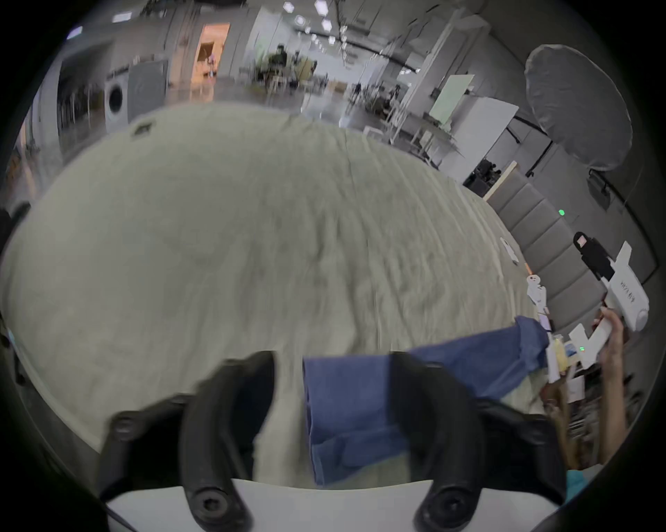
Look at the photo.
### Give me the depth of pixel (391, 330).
~9.2 in.

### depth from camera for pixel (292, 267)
~9.3 in.

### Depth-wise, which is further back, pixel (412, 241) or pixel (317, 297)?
Pixel (412, 241).

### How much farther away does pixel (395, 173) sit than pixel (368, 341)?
~14.6 in.

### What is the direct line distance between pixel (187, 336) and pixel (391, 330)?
~9.0 in.

